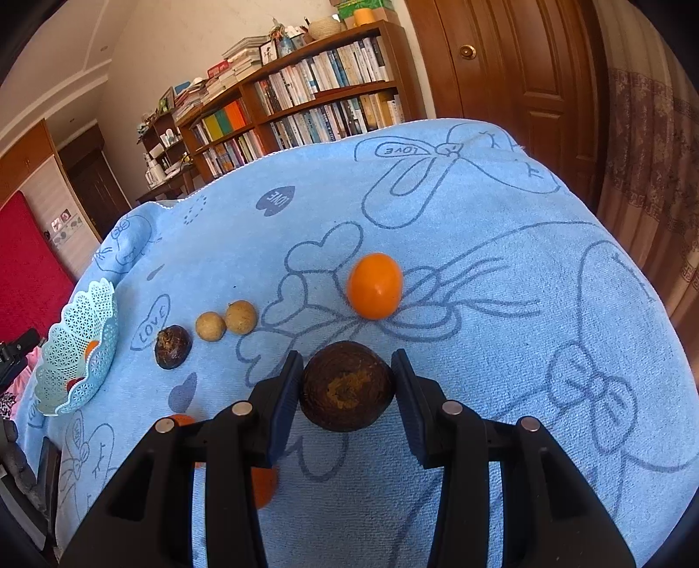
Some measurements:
Question: Determine whether the small orange fruit at <375, 286> is narrower than 0.057 m.
Answer: yes

